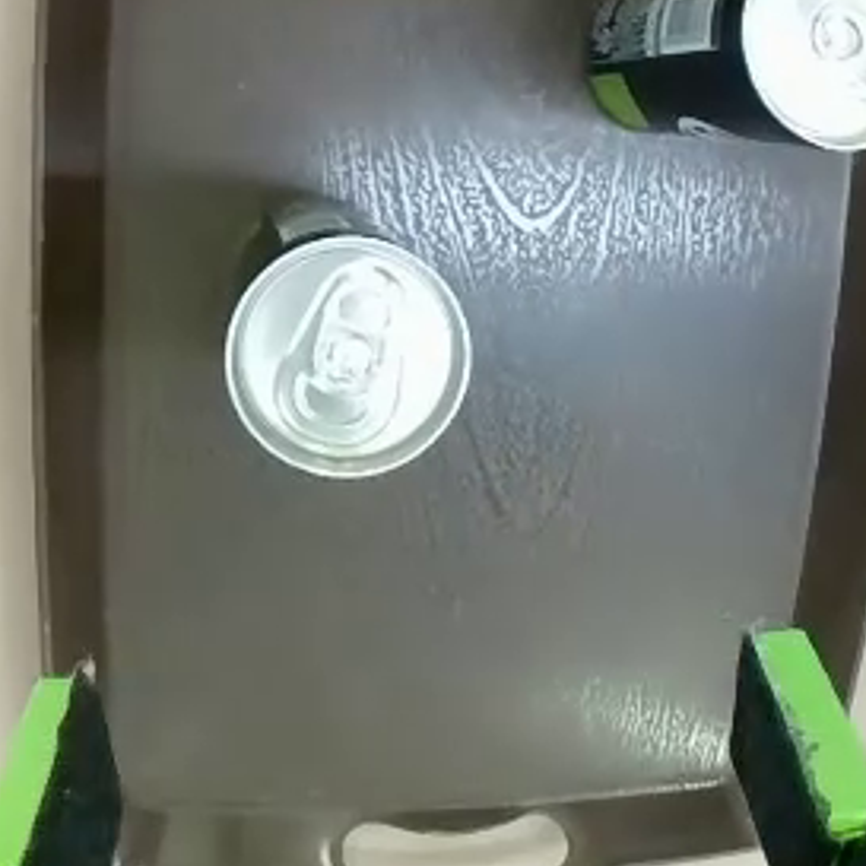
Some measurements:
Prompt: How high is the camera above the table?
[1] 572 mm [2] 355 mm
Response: 2

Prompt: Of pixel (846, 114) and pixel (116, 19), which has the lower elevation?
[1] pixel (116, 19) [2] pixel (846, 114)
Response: 1

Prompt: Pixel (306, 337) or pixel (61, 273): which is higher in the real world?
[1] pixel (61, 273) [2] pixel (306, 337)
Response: 2

